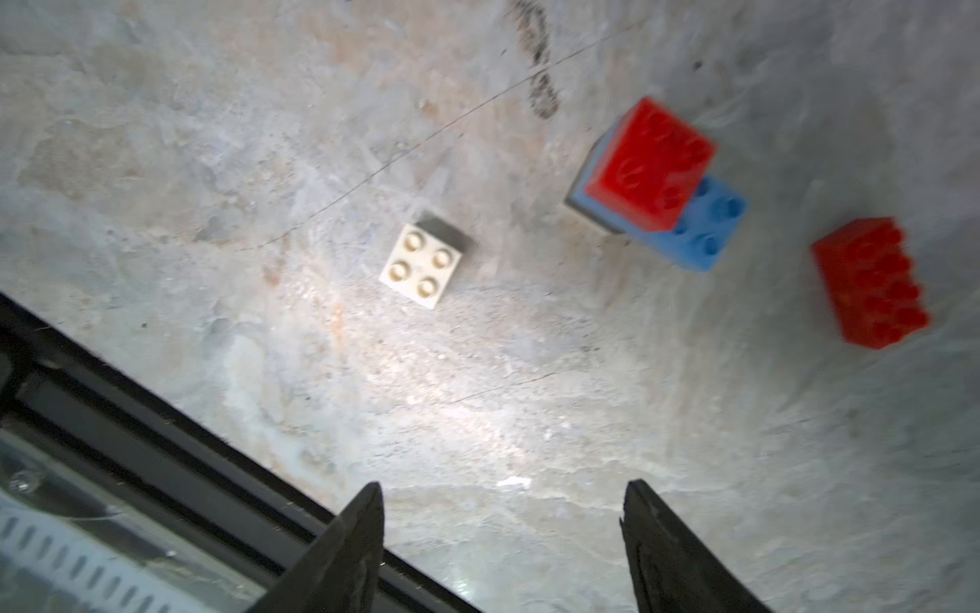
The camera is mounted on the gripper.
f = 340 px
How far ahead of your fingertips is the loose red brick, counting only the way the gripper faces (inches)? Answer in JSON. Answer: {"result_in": 4.4}
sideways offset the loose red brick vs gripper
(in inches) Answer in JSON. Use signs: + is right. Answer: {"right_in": 7.9}
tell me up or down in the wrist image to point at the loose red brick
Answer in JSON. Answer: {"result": "up"}
